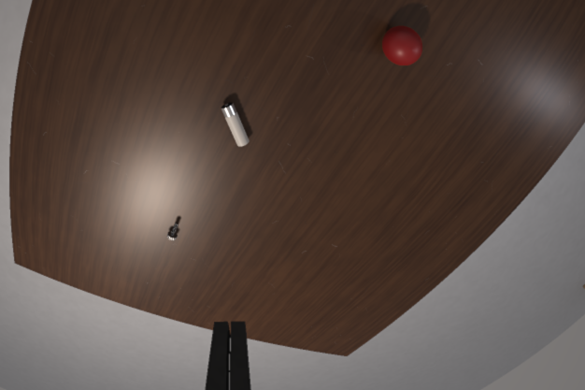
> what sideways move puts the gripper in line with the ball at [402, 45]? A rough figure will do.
Best guess: 156mm right.
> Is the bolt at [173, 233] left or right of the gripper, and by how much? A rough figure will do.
Should be 103mm left.
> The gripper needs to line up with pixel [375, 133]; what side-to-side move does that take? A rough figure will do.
About 159mm right, I think.
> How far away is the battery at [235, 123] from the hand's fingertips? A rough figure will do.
I estimate 258mm.
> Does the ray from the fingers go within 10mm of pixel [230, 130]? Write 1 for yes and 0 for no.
0
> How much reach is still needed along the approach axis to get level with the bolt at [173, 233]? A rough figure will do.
268mm more.
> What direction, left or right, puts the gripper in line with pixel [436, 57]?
Right, that's it.
